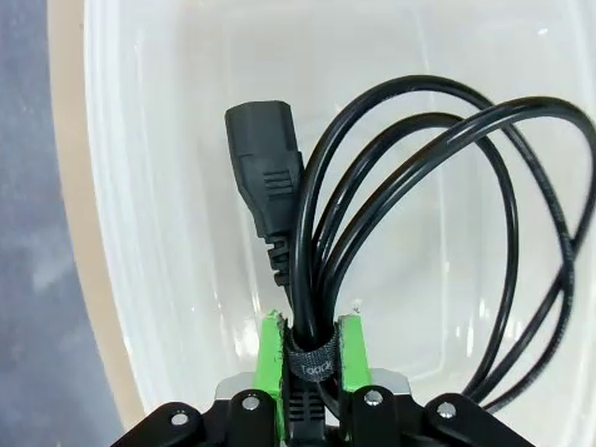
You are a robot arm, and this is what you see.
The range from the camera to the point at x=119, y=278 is 257 mm.
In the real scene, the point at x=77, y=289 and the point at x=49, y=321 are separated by 132 mm, point to point.
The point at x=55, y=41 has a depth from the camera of 230 mm.
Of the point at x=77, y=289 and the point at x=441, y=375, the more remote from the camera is the point at x=77, y=289.
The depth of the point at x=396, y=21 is 250 mm.
